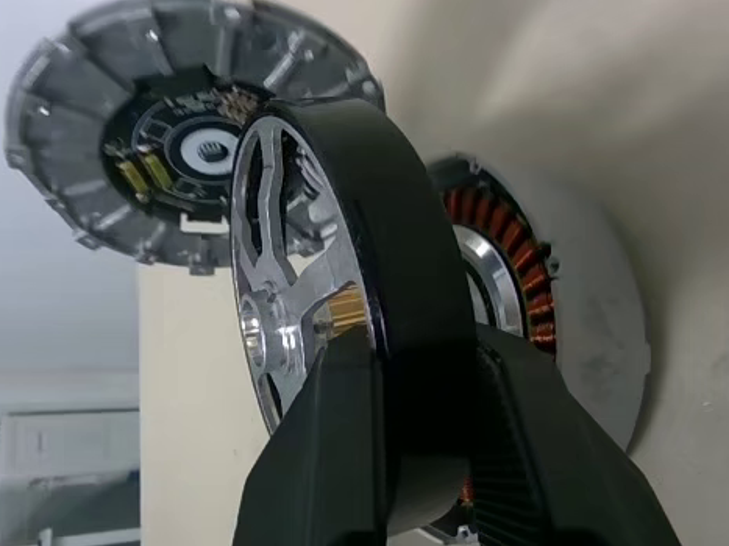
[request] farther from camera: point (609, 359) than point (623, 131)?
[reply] no
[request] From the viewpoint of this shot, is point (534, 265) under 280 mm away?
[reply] yes
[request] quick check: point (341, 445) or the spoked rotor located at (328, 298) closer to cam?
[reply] point (341, 445)
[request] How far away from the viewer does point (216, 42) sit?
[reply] 125 mm
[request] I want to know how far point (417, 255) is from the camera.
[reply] 81 mm
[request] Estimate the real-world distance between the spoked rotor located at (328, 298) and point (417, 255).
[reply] 49 mm
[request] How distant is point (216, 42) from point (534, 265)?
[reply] 79 mm
